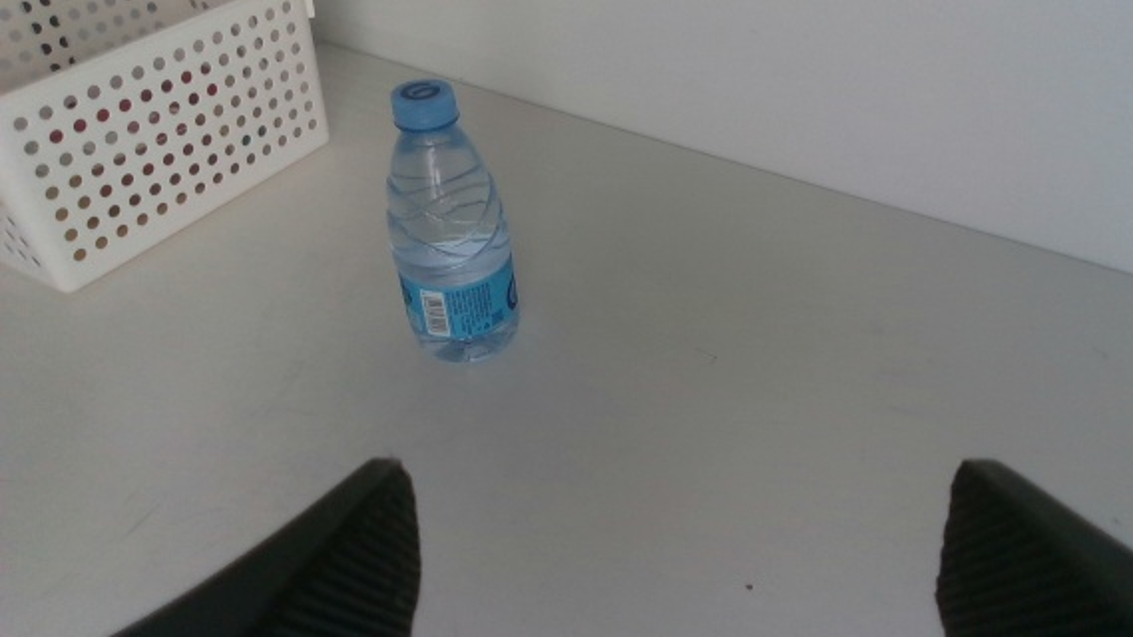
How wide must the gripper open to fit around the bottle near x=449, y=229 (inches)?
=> Approximately 2.5 in.
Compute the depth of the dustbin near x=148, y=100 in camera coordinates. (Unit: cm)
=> Close to 59.0 cm.
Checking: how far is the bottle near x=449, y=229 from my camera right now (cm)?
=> That's 48.2 cm.
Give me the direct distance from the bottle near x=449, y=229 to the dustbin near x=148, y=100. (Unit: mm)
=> About 258 mm, straight-line.
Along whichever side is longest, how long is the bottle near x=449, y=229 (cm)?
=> 16.7 cm, roughly.
